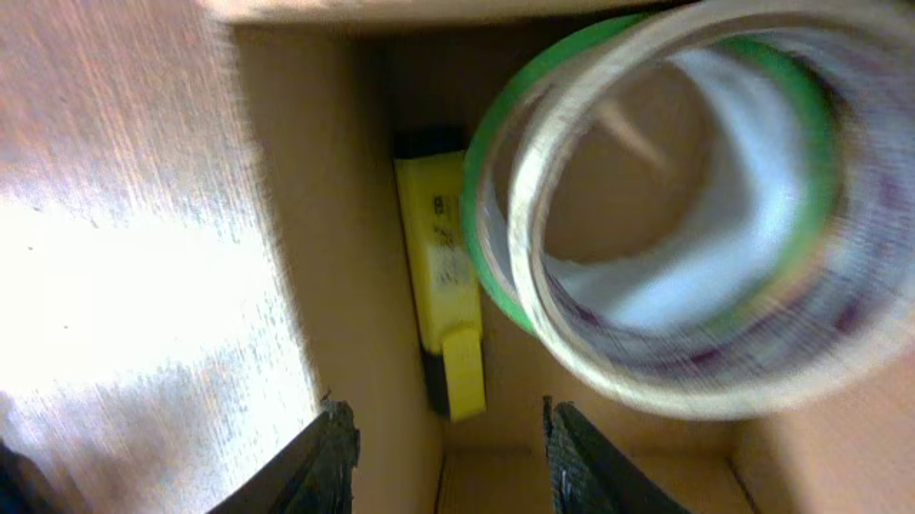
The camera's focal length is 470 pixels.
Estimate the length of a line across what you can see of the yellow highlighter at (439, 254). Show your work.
Actual size ≈ 11.6 cm
Edge pixels: (426, 130), (457, 420)
Apparent size = sqrt((457 - 426)^2 + (420 - 130)^2) = 292 px
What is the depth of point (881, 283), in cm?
10.4
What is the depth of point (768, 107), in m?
0.115
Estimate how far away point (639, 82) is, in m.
0.153
